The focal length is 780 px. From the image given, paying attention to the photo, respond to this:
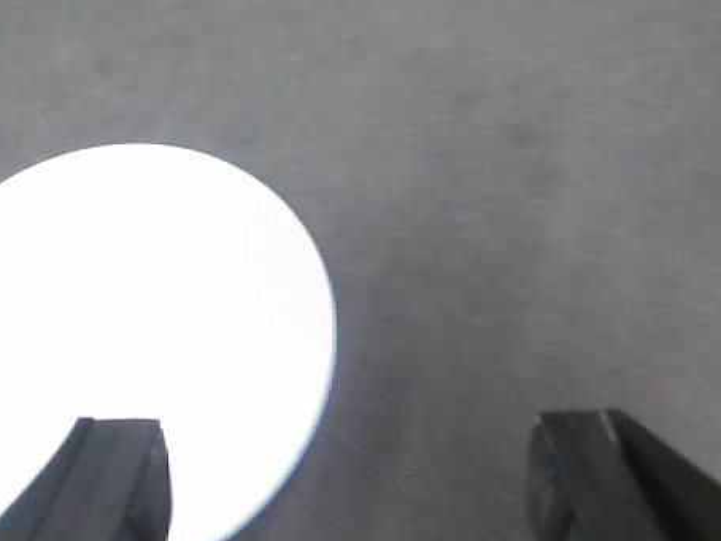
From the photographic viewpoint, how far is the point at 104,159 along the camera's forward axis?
0.364 metres

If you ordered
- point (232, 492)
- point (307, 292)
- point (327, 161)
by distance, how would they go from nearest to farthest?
point (232, 492) < point (307, 292) < point (327, 161)

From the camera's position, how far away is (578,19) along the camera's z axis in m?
0.411

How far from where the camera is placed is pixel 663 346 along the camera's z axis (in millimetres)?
337

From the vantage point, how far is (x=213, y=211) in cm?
35.4

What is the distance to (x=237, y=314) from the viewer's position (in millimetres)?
337

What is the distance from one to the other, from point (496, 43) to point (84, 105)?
8.35 inches

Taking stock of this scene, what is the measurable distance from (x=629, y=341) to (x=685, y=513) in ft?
0.858

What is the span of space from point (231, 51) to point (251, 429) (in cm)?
20.1

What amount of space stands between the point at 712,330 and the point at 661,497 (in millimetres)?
270

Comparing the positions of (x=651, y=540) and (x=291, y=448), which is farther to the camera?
(x=291, y=448)

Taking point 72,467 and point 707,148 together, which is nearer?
point 72,467

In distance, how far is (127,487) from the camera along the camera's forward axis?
0.319 feet

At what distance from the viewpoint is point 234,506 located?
29.6 cm

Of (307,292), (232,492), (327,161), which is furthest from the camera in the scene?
(327,161)

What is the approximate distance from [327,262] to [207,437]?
9.4cm

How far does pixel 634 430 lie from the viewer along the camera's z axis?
0.110 m

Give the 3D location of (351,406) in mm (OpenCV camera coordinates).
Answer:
(-4, 57, 328)

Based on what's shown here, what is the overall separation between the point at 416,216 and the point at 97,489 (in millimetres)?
279

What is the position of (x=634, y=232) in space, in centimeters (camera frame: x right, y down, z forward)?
(12.4, -1.7, 36.0)

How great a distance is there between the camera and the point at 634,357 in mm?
336

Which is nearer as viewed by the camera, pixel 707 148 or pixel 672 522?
pixel 672 522

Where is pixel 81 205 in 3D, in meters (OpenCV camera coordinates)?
(-0.127, -0.030, 0.356)
